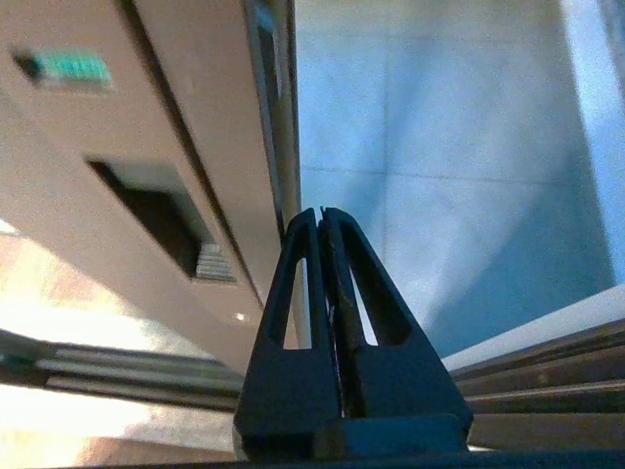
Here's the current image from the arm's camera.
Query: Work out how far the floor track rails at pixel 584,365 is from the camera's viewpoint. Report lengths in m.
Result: The floor track rails at pixel 584,365 sits about 0.402 m away.
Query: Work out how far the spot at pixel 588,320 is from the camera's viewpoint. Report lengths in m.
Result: The spot at pixel 588,320 sits about 0.419 m away.
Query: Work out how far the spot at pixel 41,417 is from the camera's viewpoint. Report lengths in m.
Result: The spot at pixel 41,417 sits about 1.063 m away.
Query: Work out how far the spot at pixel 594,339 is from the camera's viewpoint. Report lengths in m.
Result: The spot at pixel 594,339 sits about 0.396 m away.
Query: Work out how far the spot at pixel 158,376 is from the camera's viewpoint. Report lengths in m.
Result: The spot at pixel 158,376 sits about 1.064 m away.
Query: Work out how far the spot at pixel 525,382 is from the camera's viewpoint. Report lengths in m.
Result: The spot at pixel 525,382 sits about 0.497 m away.
